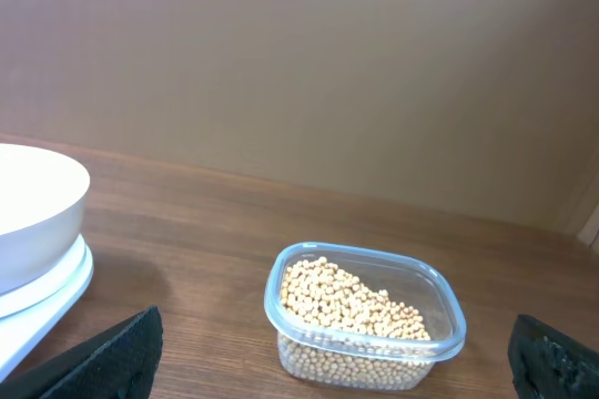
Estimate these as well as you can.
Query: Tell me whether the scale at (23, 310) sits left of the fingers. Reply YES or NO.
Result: YES
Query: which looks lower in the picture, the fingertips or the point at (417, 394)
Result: The point at (417, 394) is lower in the picture.
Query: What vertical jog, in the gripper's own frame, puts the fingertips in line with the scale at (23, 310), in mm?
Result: Go 115 mm down.
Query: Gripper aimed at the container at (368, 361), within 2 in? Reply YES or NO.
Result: NO
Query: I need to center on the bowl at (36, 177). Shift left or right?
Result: Confirmed: left.
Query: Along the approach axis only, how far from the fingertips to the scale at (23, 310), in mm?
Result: Roughly 133 mm.
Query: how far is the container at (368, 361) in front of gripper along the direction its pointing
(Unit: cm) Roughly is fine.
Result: Looks like 12 cm.
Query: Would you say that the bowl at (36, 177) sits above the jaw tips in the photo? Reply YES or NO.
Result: YES.
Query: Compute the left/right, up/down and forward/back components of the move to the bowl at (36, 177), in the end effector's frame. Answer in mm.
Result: Move 281 mm left, 48 mm down and 235 mm forward.
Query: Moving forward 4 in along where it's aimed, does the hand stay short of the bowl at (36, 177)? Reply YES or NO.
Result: YES
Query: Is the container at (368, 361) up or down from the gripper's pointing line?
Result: Move the gripper down.
